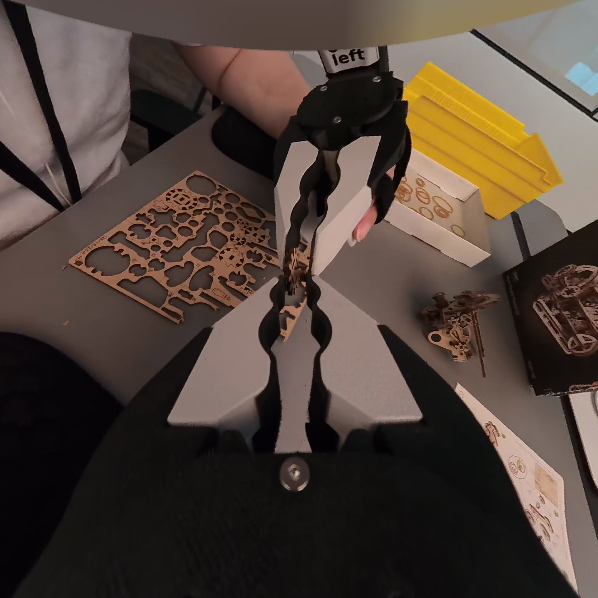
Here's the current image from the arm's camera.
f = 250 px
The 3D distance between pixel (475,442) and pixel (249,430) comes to 5.7 cm.
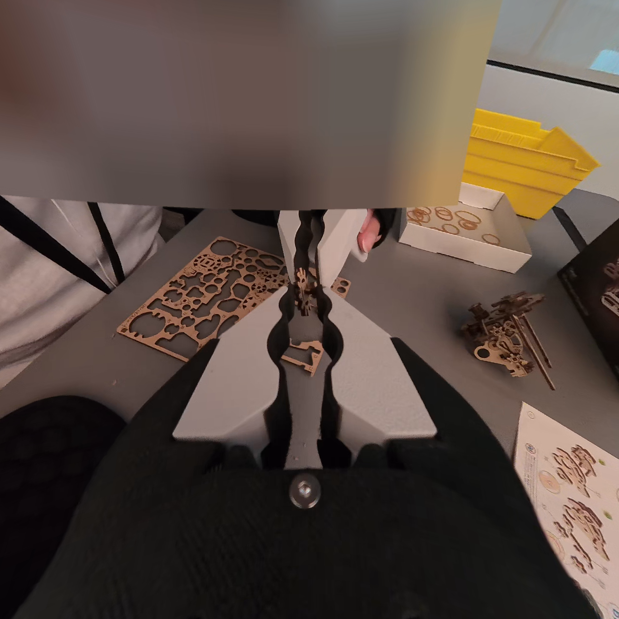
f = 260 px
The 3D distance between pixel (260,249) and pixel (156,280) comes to 12.5 cm.
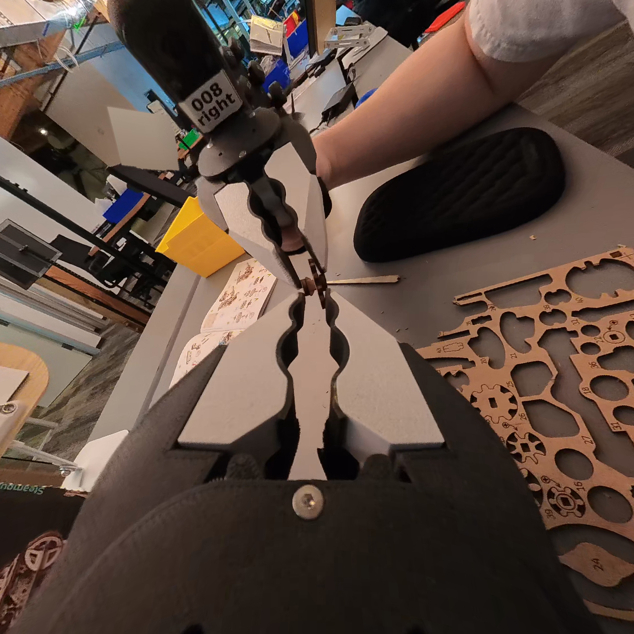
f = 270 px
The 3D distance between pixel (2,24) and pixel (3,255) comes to 361.6 cm.
